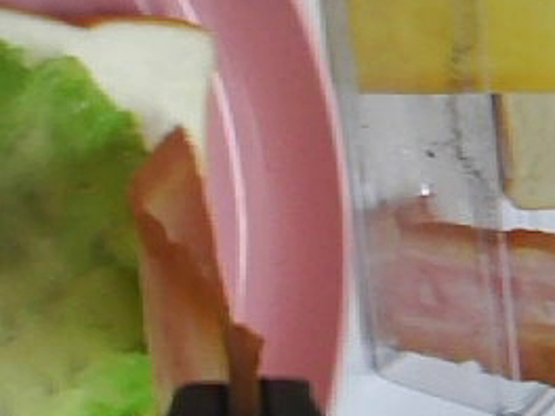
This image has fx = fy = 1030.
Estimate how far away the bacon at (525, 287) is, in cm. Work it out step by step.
True size ≈ 4.3 cm
Edge pixels: (511, 377), (535, 232)
Size in pixels = √((535 - 511)² + (377 - 232)²) = 147 px
Depth = focal length · true size / size in pixels = 1030 · 4.3 / 147 = 30.1 cm
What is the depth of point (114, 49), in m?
0.210
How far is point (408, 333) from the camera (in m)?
0.324
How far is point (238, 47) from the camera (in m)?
0.246
